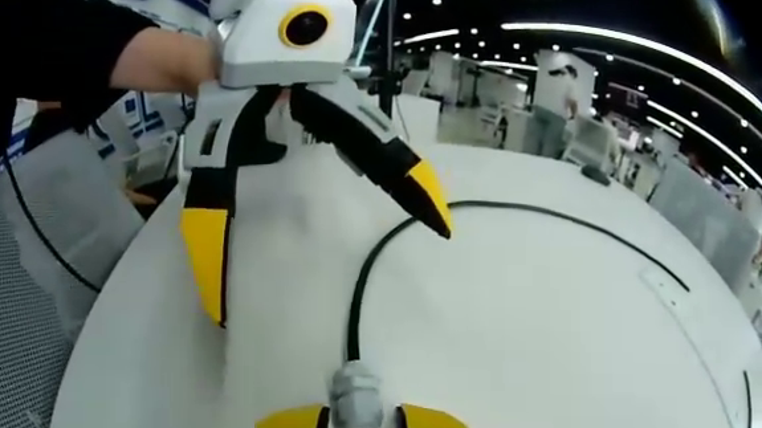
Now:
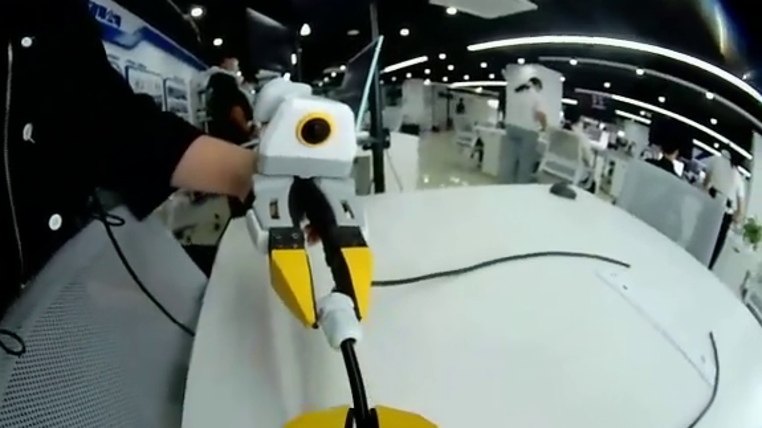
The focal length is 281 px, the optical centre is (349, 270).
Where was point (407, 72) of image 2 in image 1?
[436, 43]
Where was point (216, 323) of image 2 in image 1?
[125, 279]
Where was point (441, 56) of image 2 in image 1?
[473, 31]
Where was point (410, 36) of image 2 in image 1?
[442, 6]
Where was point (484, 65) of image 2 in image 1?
[516, 47]
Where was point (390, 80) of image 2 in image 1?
[418, 49]
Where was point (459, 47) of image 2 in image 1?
[492, 23]
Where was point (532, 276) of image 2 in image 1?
[568, 262]
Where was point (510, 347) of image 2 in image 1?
[535, 376]
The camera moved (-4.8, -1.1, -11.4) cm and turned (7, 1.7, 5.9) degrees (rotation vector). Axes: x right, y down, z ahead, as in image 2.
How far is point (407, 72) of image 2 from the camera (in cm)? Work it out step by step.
Same point in image 1: (436, 43)
Lens distortion: too large to triangulate
Depth by eye ≈ 454.6 cm
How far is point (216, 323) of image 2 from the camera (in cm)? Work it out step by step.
Same point in image 1: (125, 279)
Lens distortion: too large to triangulate
Depth by eye ≈ 29.6 cm
